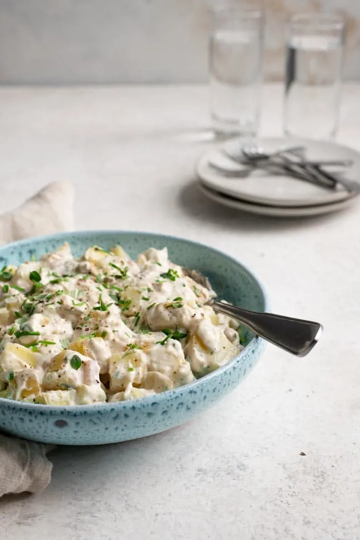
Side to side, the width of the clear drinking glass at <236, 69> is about 0.06 metres.
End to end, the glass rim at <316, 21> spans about 0.06 metres.
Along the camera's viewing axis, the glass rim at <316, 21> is 1.29 metres out.
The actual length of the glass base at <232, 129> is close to 0.05 metres.
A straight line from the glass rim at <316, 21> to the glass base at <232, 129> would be 0.16 metres long.
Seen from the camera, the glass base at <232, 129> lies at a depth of 1.35 metres.
